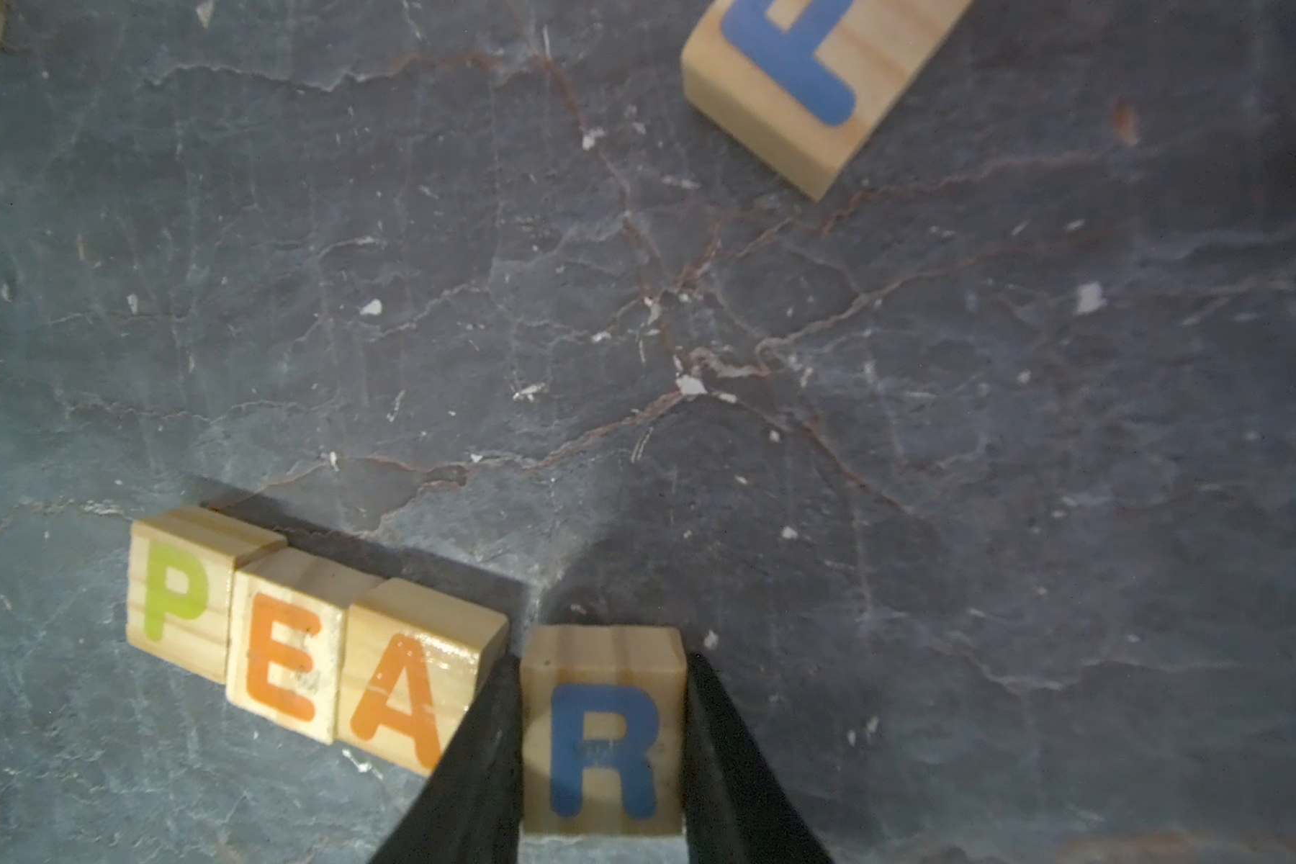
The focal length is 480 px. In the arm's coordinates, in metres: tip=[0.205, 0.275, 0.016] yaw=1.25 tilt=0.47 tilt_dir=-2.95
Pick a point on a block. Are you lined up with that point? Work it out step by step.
Block: at (406, 688)
Going straight down, the gripper lands at: (609, 694)
Error right in the picture: about -0.042 m
Error up in the picture: about -0.001 m
Picture right, in the arm's axes = (cos(yaw), sin(yaw)) = (cos(1.25), sin(1.25)) = (0.315, 0.949)
Picture up, in the arm's axes = (-sin(yaw), cos(yaw)) = (-0.949, 0.315)
Move = error right * picture right + error up * picture up = -0.042 * (0.315, 0.949) + (-0.001) * (-0.949, 0.315) = (-0.012, -0.040) m
Target = tip + move = (0.205, 0.275) + (-0.012, -0.040) = (0.193, 0.235) m
Distance to move = sqrt((-0.012)^2 + (-0.040)^2) = 0.042 m
Lined up (within 0.02 m)? 0.042 >= 0.02, so no
